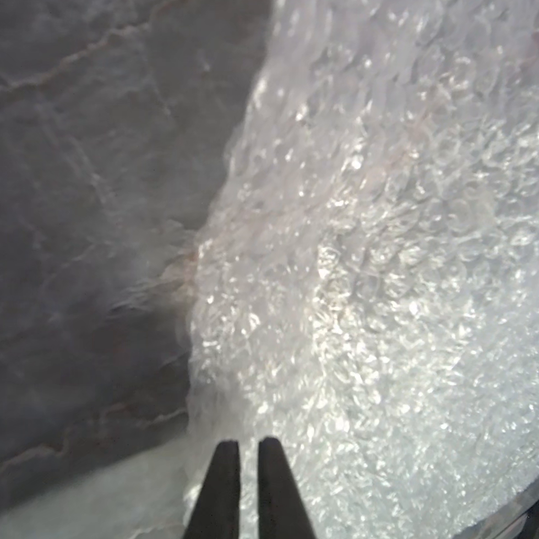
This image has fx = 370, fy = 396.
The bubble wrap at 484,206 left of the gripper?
no
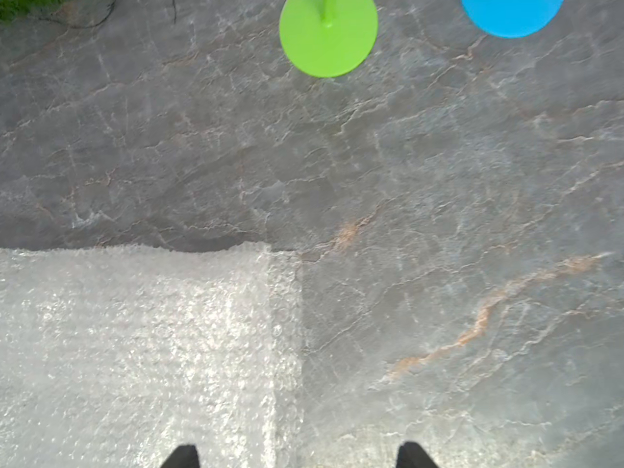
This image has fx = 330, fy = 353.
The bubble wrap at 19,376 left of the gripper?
yes
